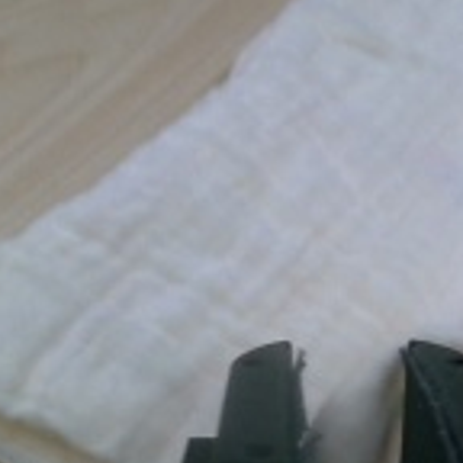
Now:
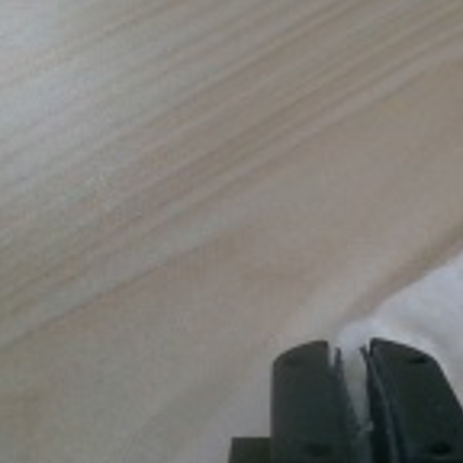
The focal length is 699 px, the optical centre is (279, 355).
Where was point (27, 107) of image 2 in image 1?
out of view
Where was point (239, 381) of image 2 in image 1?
out of view
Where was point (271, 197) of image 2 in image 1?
out of view
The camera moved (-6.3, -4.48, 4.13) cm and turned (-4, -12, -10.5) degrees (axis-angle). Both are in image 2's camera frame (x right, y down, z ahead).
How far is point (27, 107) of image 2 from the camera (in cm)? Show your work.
Match in image 1: out of view, so can't triangulate
Depth by eye ≈ 14.9 cm
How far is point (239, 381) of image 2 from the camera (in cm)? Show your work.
Match in image 1: out of view, so can't triangulate
Depth by eye ≈ 12.0 cm
